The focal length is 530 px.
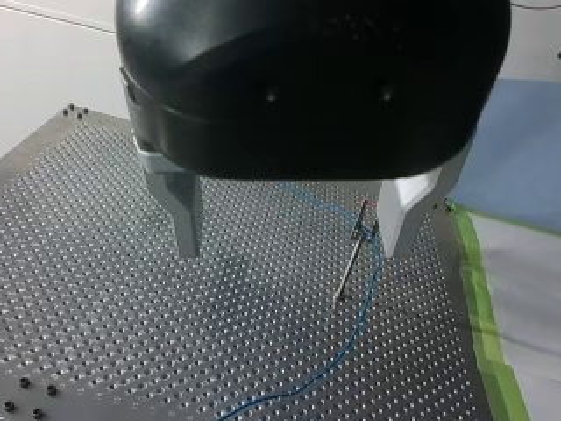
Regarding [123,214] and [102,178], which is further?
[102,178]

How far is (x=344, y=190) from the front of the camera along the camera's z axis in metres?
1.065

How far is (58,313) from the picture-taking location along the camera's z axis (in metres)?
0.634

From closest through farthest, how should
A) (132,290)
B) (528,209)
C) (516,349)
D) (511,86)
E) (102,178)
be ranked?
(132,290)
(516,349)
(102,178)
(528,209)
(511,86)

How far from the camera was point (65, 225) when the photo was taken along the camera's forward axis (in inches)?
30.58

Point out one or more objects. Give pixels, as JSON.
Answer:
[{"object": "blue cable", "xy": [360, 323]}, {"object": "thin clip post", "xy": [351, 258]}]

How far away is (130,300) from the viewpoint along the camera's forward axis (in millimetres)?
680

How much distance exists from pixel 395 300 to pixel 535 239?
0.431 meters

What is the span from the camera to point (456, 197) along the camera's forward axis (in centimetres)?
128.1

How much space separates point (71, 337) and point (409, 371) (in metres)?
0.423

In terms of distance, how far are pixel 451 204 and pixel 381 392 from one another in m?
0.566

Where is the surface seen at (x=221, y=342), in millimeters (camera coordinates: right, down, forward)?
(-73, 165, 655)

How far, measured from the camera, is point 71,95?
1596 mm

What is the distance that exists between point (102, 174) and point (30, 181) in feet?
0.387

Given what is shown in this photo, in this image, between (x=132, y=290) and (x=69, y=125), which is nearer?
(x=132, y=290)

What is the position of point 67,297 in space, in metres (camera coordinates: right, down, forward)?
(-0.269, 0.110, 0.658)

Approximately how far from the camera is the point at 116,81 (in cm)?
155.8

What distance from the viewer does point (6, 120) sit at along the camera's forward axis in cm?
166.4
